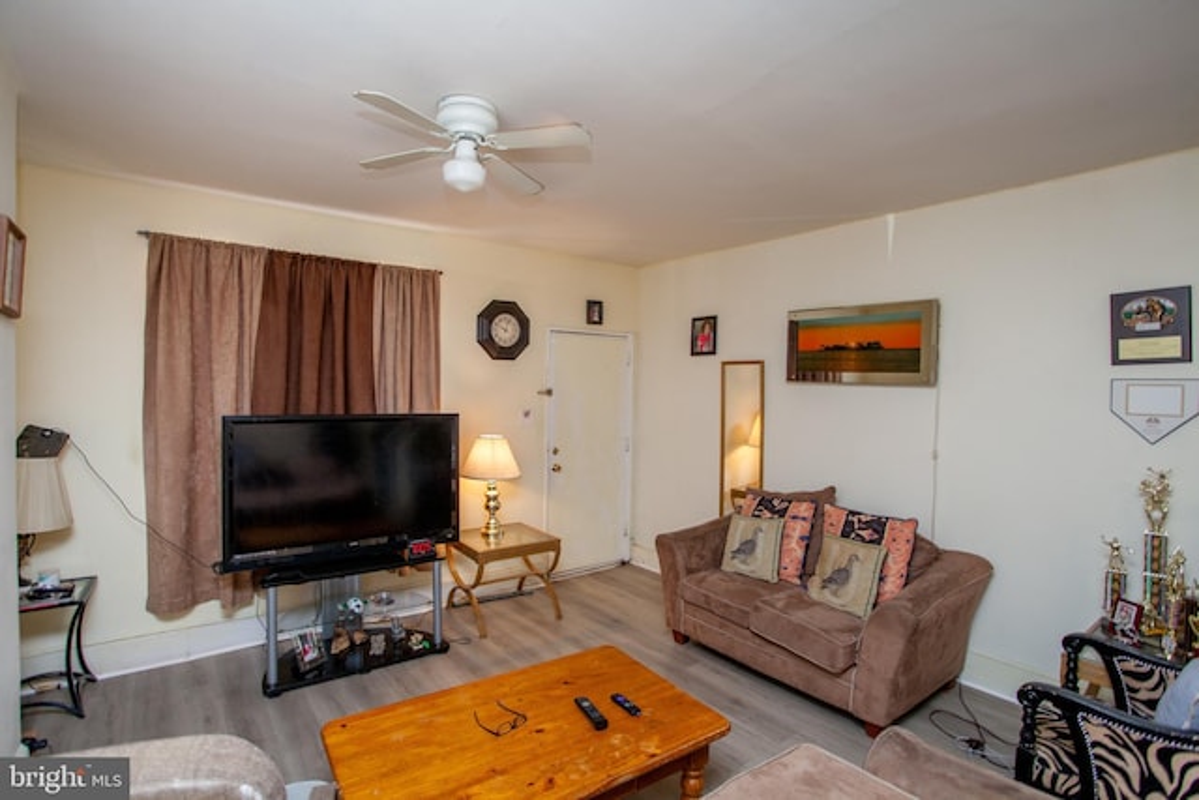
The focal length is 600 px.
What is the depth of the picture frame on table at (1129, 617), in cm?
241.6
